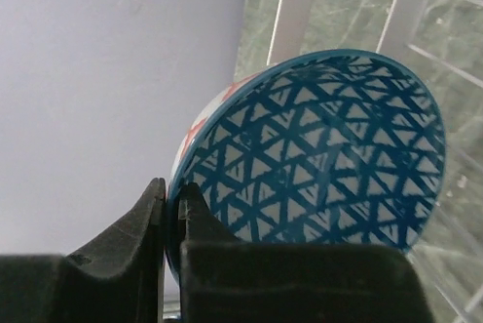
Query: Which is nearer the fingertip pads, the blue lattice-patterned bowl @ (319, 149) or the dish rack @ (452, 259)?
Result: the blue lattice-patterned bowl
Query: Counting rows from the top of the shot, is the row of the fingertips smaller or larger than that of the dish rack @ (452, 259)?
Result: smaller
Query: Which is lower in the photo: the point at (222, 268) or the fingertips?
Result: the point at (222, 268)
